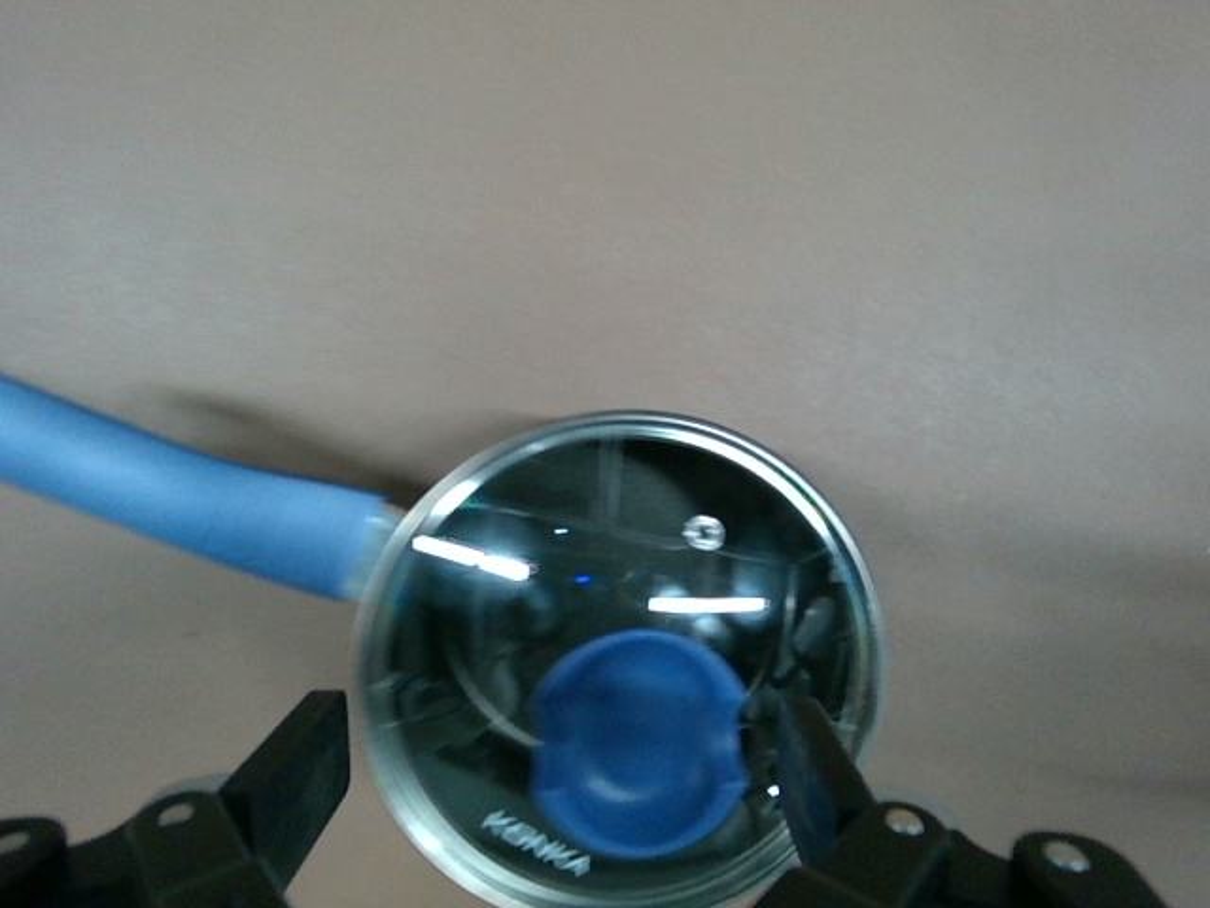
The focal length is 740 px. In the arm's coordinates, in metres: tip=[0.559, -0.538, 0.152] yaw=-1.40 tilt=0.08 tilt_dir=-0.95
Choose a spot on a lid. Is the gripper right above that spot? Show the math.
Lid: at (619, 572)
Going straight down, the gripper lands at: (563, 694)
Offset right in the picture ≈ 0.019 m
Offset up in the picture ≈ 0.021 m
Picture right, in the arm's axes = (cos(yaw), sin(yaw)) = (cos(-1.40), sin(-1.40)) = (0.170, -0.985)
Picture up, in the arm's axes = (-sin(yaw), cos(yaw)) = (0.985, 0.170)
Move = offset right × picture right + offset up × picture up = 0.019 × (0.170, -0.985) + 0.021 × (0.985, 0.170) = (0.024, -0.015) m
New position = tip + move = (0.559, -0.538) + (0.024, -0.015) = (0.583, -0.553) m
Length of the move = √(0.024² + (-0.015)²) = 0.028 m
Lined up (within 0.02 m)? 0.028 ≥ 0.02, so no
